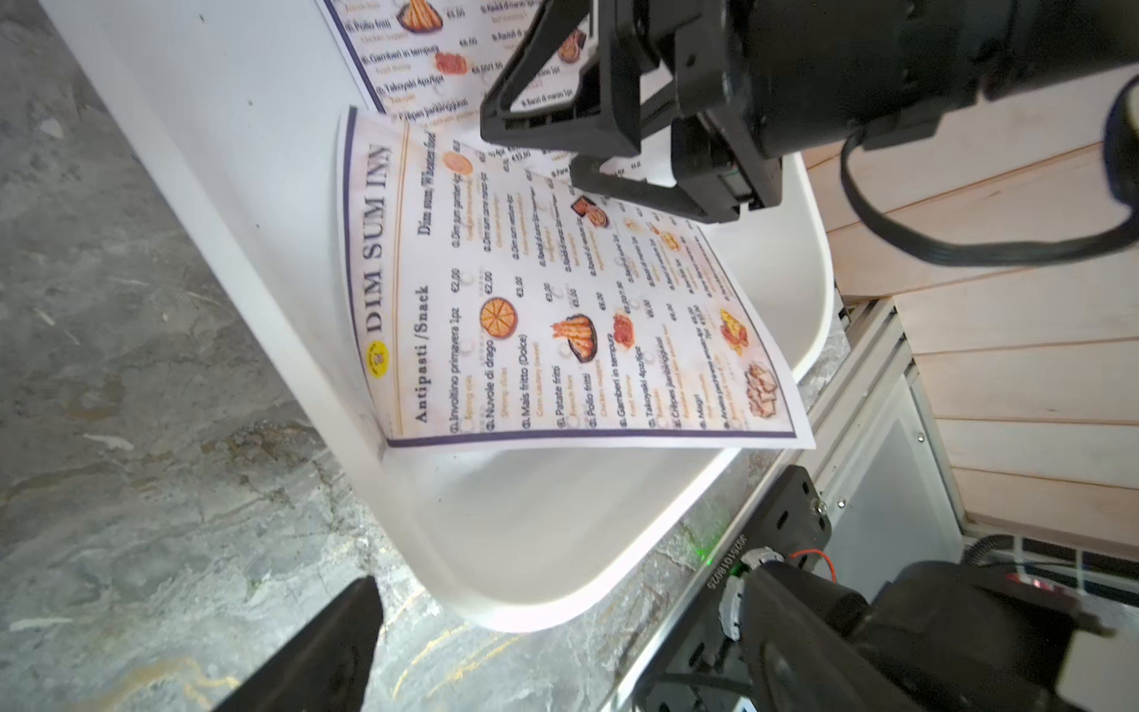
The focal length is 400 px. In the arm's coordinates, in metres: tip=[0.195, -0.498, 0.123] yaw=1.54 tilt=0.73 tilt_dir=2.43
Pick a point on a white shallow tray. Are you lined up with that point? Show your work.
White shallow tray: pixel (223, 80)
Going straight down, the gripper lands at: (450, 497)
Offset right in the image ≈ -0.089 m
Offset up in the image ≈ 0.156 m
Image right, in the arm's axes = (cos(yaw), sin(yaw)) = (cos(1.54), sin(1.54)) = (0.031, 1.000)
Image up, in the arm's axes = (-sin(yaw), cos(yaw)) = (-1.000, 0.031)
Move = offset right × image right + offset up × image up = -0.089 × (0.031, 1.000) + 0.156 × (-1.000, 0.031) = (-0.159, -0.084) m
New position = tip + move = (0.195, -0.498) + (-0.159, -0.084) = (0.036, -0.582) m
Distance to move = √((-0.159)² + (-0.084)²) = 0.180 m
Lined up (within 0.02 m)? 0.180 ≥ 0.02, so no
